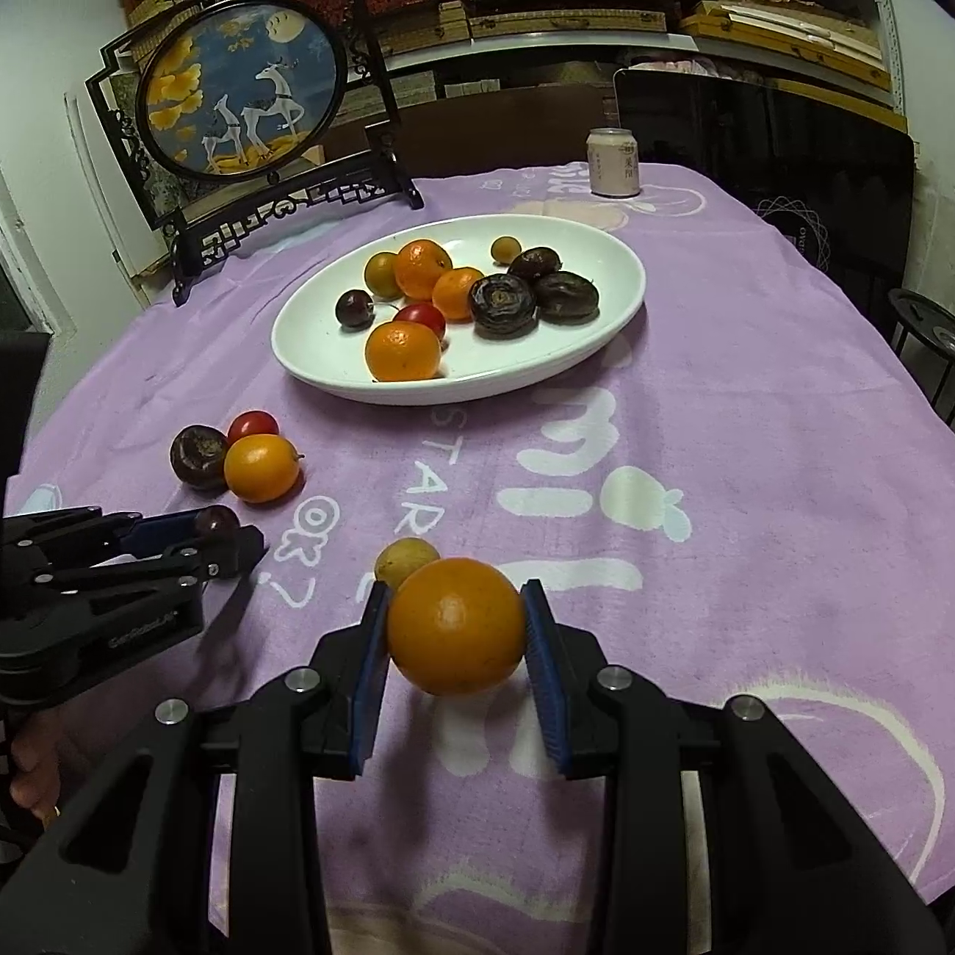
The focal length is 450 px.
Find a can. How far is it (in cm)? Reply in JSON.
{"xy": [611, 147], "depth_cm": 41.1}
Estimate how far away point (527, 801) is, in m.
0.113
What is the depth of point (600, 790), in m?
0.110
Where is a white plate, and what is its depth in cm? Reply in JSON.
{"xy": [325, 356], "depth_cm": 29.1}
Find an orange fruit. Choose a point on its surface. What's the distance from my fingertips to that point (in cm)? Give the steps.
Where the fingertips would meet: pixel (464, 604), depth ~ 12.9 cm
Orange fruit: pixel (399, 350), depth ~ 22.3 cm
Forward = object depth - fingertip depth = 22.3 - 12.9 = 9.4 cm
Right of the fingertips ~ -3.2 cm
Down from the fingertips ~ -10.2 cm
Total distance = sqrt(forward**2 + right**2 + down**2) = sqrt(9.4**2 + (-3.2)**2 + (-10.2)**2) = 14.2 cm
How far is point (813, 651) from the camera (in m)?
0.117
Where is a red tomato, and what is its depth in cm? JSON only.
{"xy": [256, 422], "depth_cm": 23.6}
